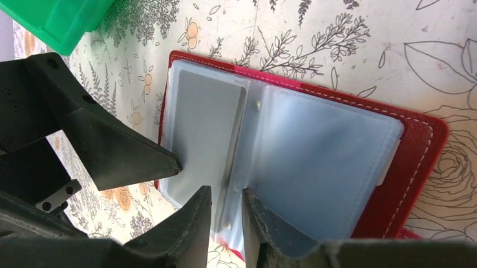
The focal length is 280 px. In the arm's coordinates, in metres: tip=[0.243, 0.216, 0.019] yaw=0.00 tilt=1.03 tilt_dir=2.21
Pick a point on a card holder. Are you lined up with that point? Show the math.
Card holder: pixel (264, 137)
Going straight down, the gripper lands at: (235, 190)
Offset right in the picture ≈ 0.020 m
Offset up in the picture ≈ 0.030 m
Picture right, in the arm's axes = (cos(yaw), sin(yaw)) = (cos(0.00), sin(0.00)) = (1.000, 0.000)
Picture up, in the arm's axes = (-sin(yaw), cos(yaw)) = (0.000, 1.000)
Move = offset right × picture right + offset up × picture up = 0.020 × (1.000, 0.000) + 0.030 × (0.000, 1.000) = (0.020, 0.030) m
Target = tip + move = (0.243, 0.216) + (0.020, 0.030) = (0.263, 0.246) m
Distance to move = √(0.020² + 0.030²) = 0.036 m
Lined up (within 0.02 m)? 0.036 ≥ 0.02, so no
